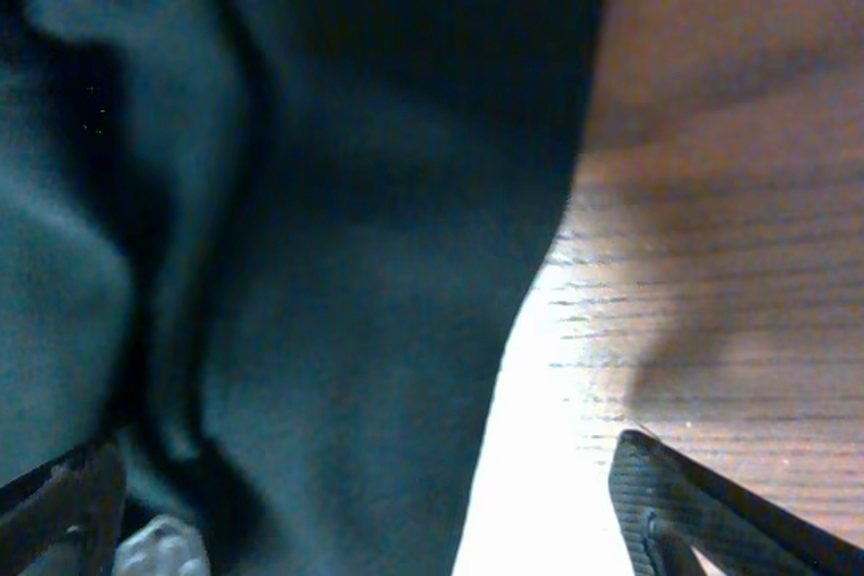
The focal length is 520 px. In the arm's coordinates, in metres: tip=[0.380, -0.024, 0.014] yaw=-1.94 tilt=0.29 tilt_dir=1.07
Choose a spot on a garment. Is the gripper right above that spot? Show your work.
Garment: at (426, 103)
Where the gripper would land: (380, 433)
Error right in the picture ≈ 0.005 m
Error up in the picture ≈ 0.063 m
Picture right, in the arm's axes = (cos(yaw), sin(yaw)) = (cos(-1.94), sin(-1.94)) = (-0.361, -0.933)
Picture up, in the arm's axes = (-sin(yaw), cos(yaw)) = (0.933, -0.361)
Move = error right * picture right + error up * picture up = 0.005 * (-0.361, -0.933) + 0.063 * (0.933, -0.361) = (0.057, -0.027) m
Target = tip + move = (0.380, -0.024) + (0.057, -0.027) = (0.437, -0.051) m
Length of the move = sqrt(0.057^2 + (-0.027)^2) = 0.063 m
Lined up (within 0.02 m)? 0.063 >= 0.02, so no
